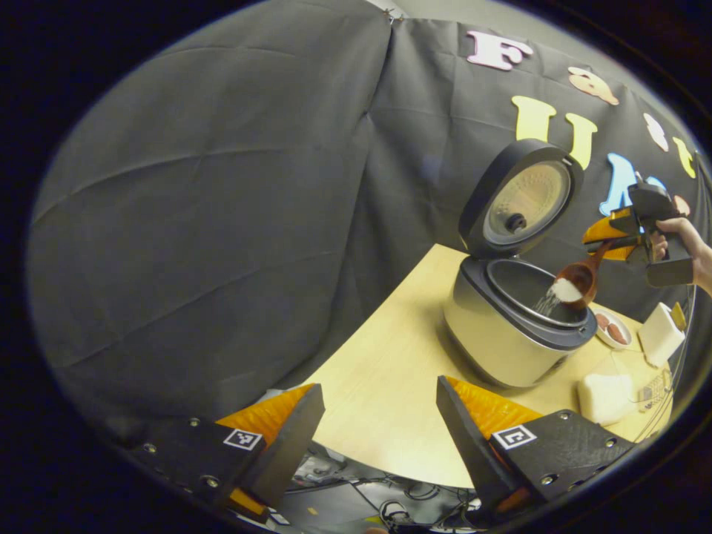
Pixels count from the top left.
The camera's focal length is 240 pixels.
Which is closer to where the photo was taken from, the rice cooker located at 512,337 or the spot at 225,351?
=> the rice cooker located at 512,337
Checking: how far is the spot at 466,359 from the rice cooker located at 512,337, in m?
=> 0.122 meters
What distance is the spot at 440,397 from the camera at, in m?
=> 0.121 meters
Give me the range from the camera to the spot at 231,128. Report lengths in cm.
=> 44.9 centimeters
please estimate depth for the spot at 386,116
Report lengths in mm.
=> 754 millimeters
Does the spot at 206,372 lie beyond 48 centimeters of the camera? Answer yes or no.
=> yes
